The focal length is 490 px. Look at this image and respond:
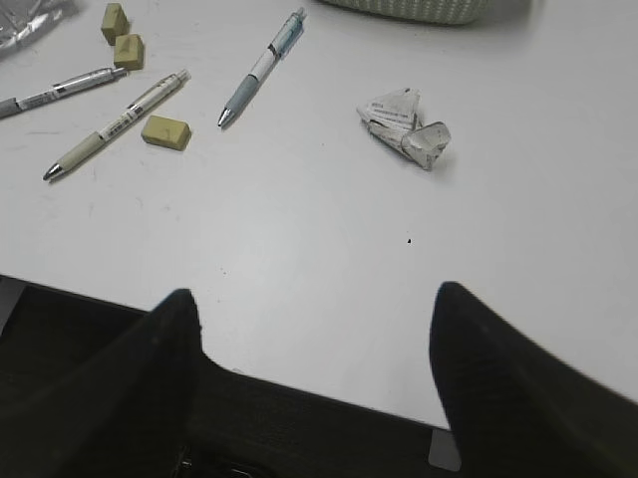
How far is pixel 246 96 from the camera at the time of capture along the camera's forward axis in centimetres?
41.0

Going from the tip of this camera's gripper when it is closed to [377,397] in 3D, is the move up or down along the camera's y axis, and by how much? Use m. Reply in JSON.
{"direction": "down", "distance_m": 0.086}

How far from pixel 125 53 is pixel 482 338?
428 millimetres

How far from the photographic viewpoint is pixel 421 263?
1.132ft

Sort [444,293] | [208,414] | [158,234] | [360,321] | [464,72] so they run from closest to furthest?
1. [444,293]
2. [360,321]
3. [158,234]
4. [464,72]
5. [208,414]

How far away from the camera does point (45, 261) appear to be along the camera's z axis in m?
0.36

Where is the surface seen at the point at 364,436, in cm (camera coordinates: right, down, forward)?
(8.2, 41.1, 93.3)

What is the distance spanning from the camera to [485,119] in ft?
1.31

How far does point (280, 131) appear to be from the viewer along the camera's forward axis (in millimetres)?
400

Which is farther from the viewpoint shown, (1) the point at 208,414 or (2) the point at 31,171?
(1) the point at 208,414

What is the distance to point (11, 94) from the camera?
43.0 cm

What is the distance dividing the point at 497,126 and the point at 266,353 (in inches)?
9.88

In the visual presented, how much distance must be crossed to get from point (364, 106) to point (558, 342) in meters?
0.23

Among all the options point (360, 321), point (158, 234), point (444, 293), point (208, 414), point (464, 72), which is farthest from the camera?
point (208, 414)

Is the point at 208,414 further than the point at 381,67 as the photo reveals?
Yes

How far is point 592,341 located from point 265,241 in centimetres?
22.7

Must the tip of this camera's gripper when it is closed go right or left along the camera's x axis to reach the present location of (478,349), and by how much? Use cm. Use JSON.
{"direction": "right", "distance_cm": 3.1}

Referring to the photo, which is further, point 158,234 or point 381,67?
point 381,67

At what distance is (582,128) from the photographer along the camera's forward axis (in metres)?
0.39

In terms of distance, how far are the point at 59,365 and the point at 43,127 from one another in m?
0.81

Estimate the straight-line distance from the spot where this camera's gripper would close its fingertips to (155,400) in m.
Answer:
0.04

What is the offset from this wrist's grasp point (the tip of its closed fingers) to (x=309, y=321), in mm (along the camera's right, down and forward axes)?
(-7, 43, 209)

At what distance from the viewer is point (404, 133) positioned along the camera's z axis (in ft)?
1.21

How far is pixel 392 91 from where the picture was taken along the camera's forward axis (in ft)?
1.36

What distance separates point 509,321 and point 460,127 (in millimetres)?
159

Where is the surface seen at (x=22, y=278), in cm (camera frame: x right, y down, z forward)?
(-21.4, 4.2, 35.3)

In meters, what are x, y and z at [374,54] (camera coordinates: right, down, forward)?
(0.047, -0.147, 0.435)
